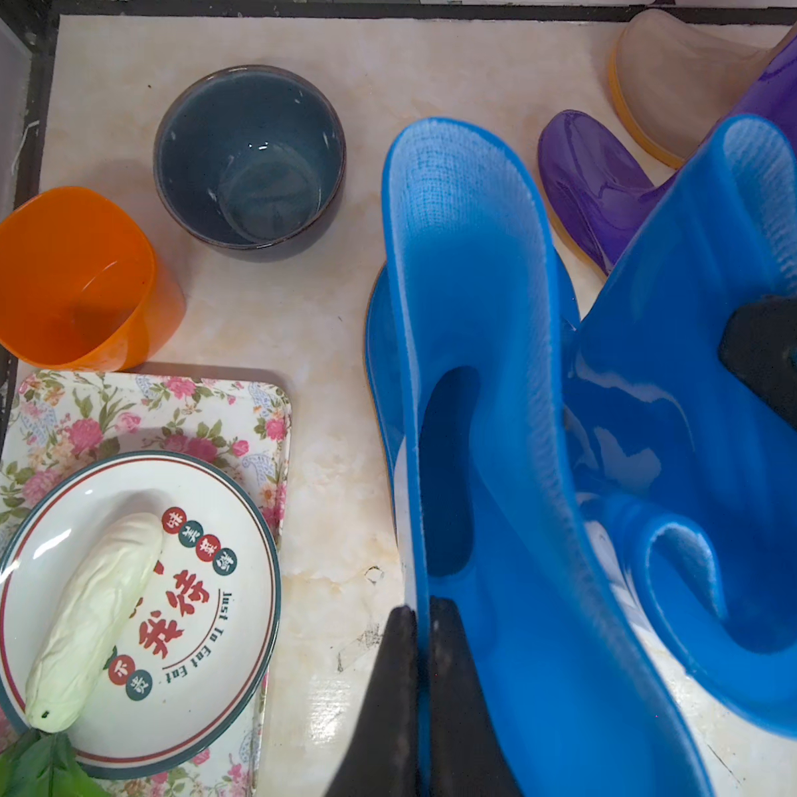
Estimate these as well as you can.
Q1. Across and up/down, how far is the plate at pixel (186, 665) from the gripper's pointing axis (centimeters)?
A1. You'd move 17 cm to the left and 23 cm down.

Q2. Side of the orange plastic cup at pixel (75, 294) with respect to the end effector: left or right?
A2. Left, judging by the image.

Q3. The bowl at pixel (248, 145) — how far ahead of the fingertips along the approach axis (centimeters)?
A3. Roughly 35 cm.

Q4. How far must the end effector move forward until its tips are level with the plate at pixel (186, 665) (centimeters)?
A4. That'd be 14 cm.

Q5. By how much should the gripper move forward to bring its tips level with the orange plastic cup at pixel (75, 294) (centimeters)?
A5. Around 29 cm forward.

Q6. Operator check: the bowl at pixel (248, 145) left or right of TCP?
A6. Left, as far as I can tell.

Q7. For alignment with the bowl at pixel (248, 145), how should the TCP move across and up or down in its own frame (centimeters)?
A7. In gripper coordinates, pointing the fingers straight at the bowl at pixel (248, 145) calls for a shift of 14 cm to the left and 9 cm up.

